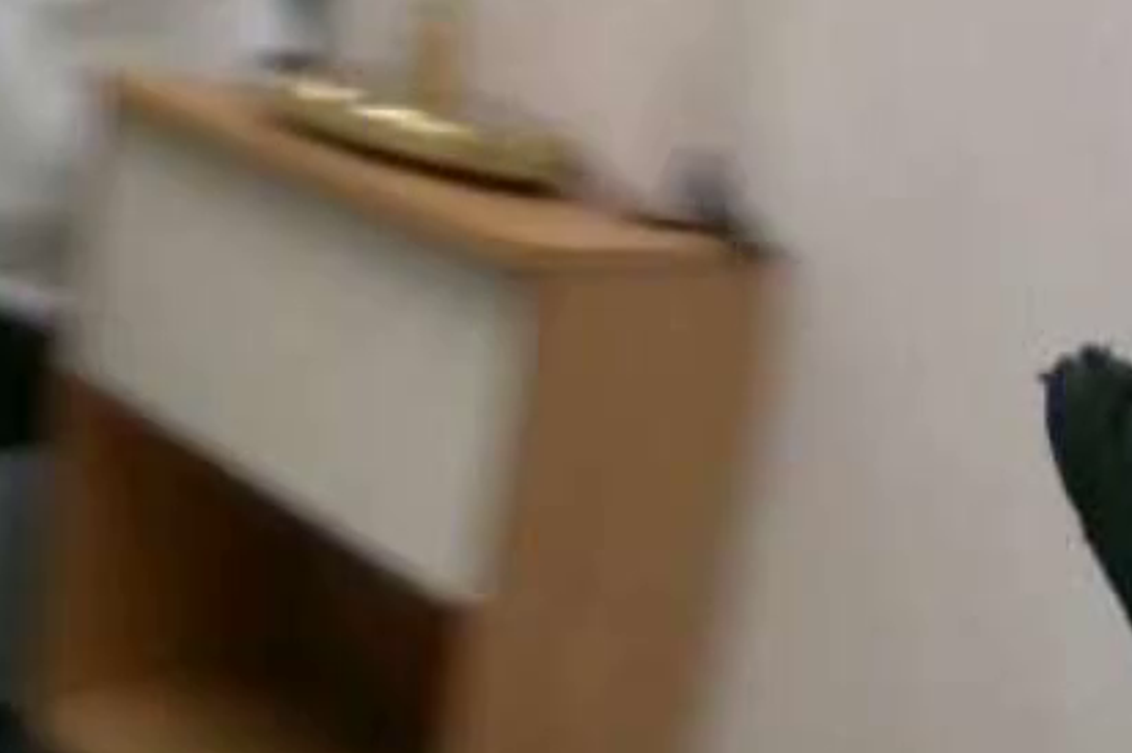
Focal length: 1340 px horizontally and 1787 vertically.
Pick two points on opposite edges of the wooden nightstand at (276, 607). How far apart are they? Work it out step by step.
Physical span ≈ 48.1 cm
Opposite edges: (49, 564), (695, 687)
Apparent span = √((695 − 49)² + (687 − 564)²) = 658 px
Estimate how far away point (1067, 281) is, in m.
0.86
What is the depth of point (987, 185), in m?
0.89
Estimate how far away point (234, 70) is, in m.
1.15
